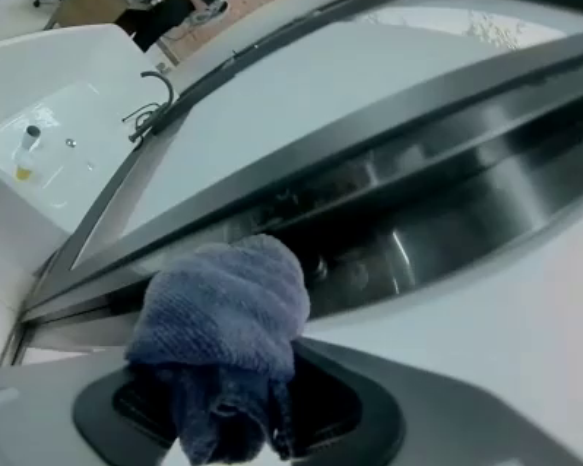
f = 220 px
| distance camera to pixel (x=433, y=193) | 19.4 cm |
| distance camera to pixel (x=347, y=317) | 17.9 cm |
| pixel (x=316, y=288) observed depth | 19.6 cm |
| pixel (x=81, y=282) camera range | 31.0 cm |
| camera-nearest of pixel (x=434, y=200) and pixel (x=193, y=135) | pixel (x=434, y=200) |
| depth of pixel (x=81, y=66) | 77.1 cm |
| range pixel (x=347, y=317) to pixel (x=193, y=135) | 96.8 cm |
